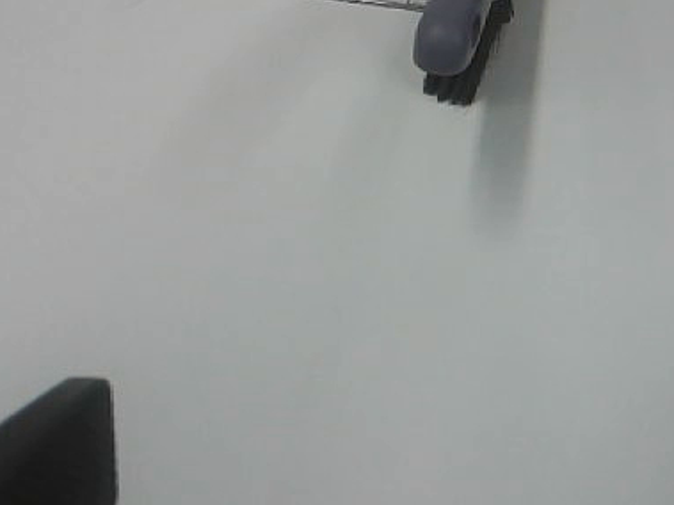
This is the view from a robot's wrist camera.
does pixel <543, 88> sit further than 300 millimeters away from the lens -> yes
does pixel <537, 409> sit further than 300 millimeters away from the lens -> yes
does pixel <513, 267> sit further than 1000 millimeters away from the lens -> no
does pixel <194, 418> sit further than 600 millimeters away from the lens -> no
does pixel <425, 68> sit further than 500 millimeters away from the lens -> no
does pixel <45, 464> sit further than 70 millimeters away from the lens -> yes
